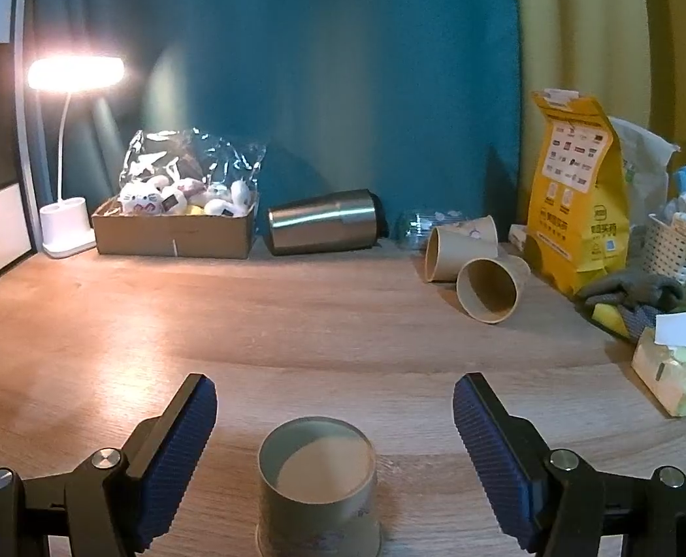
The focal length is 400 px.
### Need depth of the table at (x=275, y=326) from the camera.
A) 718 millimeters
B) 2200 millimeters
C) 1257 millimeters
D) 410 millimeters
D

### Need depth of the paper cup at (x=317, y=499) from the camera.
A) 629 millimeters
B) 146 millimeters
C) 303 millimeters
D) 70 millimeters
B

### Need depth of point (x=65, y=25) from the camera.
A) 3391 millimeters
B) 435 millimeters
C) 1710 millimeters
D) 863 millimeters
B

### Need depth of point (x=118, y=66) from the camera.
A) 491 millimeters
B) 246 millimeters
A

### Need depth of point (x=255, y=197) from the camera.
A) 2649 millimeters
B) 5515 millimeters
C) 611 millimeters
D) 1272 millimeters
C

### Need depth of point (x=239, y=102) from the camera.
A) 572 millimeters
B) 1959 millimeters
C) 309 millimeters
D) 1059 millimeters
A

